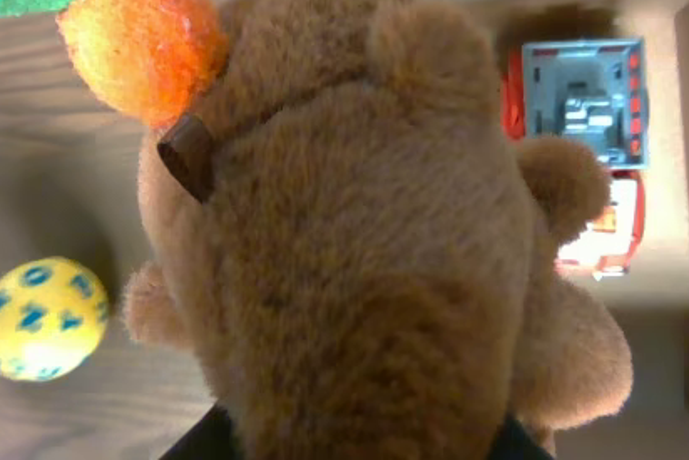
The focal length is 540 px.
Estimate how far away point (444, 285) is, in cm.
6.6
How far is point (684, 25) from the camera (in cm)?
23.0
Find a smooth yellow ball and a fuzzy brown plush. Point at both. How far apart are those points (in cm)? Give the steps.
Smooth yellow ball: at (40, 318), depth ~ 28.2 cm
Fuzzy brown plush: at (357, 290), depth ~ 6.5 cm
Offset in the image plane ~ 17.9 cm
Depth offset = 28.2 - 6.5 = 21.7 cm
Distance = sqrt(offset in the image plane**2 + depth offset**2) = sqrt(17.9**2 + 21.7**2) = 28.1 cm
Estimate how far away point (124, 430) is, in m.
0.342
